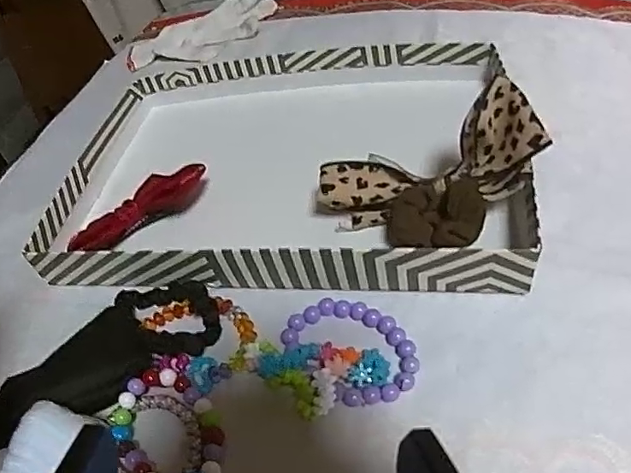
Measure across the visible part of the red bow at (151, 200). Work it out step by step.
Real size ≈ 10.4 cm
Edge pixels: (68, 243), (204, 173)
Size in pixels = √((204 − 68)² + (243 − 173)²) = 153 px
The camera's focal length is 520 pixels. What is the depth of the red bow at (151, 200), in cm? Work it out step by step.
Depth = focal length × real size / size in pixels = 520 × 10.4 / 153 = 35.3 cm
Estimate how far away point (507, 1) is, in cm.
47.2
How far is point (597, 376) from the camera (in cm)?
22.0
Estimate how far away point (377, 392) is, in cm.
24.9
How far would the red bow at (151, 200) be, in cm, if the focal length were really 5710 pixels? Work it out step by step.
Depth = focal length × real size / size in pixels = 5710 × 10.4 / 153 = 388.1 cm
